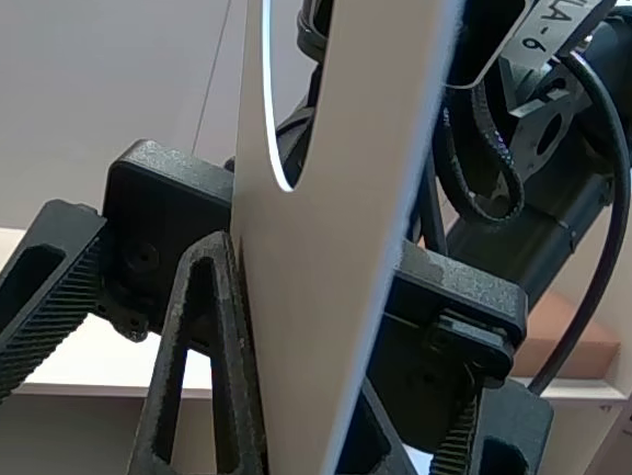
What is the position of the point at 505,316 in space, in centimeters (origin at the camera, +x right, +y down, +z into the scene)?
(4.5, 2.0, 18.7)

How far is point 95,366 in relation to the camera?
0.892 m

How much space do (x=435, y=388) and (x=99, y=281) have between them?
0.095m

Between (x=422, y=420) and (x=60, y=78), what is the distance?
100.5cm

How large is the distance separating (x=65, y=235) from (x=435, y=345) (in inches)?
3.99

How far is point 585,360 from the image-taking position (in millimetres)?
1291

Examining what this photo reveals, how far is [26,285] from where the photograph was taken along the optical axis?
0.182 m

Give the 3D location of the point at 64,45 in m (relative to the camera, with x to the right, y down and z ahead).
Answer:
(-0.378, -0.289, 1.037)

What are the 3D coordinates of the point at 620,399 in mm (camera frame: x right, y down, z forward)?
(501, 277, 1298)

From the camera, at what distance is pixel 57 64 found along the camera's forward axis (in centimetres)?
104.4

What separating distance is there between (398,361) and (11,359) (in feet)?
0.326

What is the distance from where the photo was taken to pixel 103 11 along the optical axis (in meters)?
1.042

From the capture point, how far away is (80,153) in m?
1.120

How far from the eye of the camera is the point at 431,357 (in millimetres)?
185

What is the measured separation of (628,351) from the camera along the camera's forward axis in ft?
4.282

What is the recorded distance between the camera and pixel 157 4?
1.072 m

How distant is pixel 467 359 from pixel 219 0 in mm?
1029
